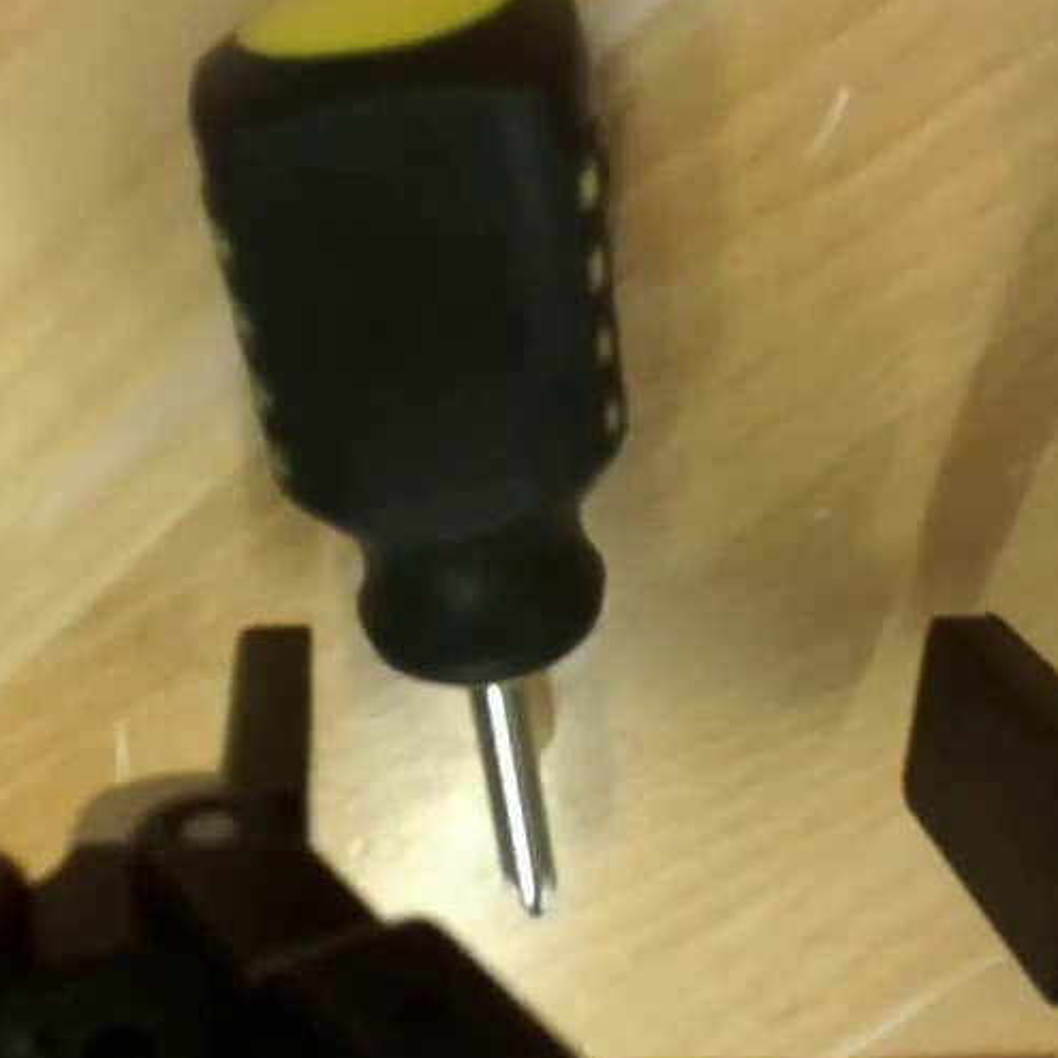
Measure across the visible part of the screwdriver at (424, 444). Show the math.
Real size ≈ 3.8 cm
Edges: (274, 471), (626, 409)
Size in the image = √((626 − 274)² + (471 − 409)²) = 357 px
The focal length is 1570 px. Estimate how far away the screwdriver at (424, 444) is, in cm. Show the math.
Depth = focal length × real size ÷ size in the image = 1570 × 3.8 ÷ 357 = 16.7 cm
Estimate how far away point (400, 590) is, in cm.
17.9
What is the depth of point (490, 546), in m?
0.173
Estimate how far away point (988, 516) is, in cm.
19.9
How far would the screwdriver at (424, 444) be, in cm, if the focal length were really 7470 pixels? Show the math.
Depth = focal length × real size ÷ size in the image = 7470 × 3.8 ÷ 357 = 79.5 cm
